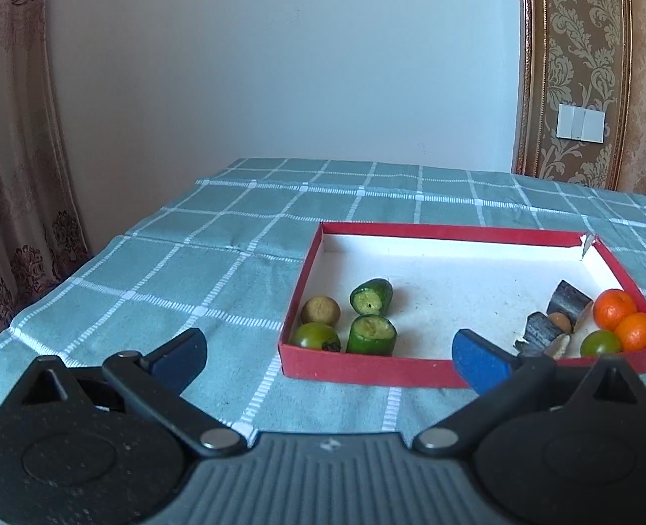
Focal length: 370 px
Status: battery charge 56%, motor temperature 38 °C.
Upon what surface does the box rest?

A blue-green cloth with white checked lines.

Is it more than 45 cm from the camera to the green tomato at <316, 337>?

Nope.

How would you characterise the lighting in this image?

Soft, fairly even indoor light.

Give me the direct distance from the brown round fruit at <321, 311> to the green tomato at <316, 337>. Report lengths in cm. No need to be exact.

About 4 cm.

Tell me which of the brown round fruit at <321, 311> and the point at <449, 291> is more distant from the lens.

The point at <449, 291>.

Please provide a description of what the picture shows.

A black two-fingered gripper faces a shallow red-edged white box containing round green, brown and orange produce and cut dark green pieces, placed on a checked cloth.

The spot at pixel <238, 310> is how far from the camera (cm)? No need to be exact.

About 33 cm.

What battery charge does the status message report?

The reported battery charge is 56%.

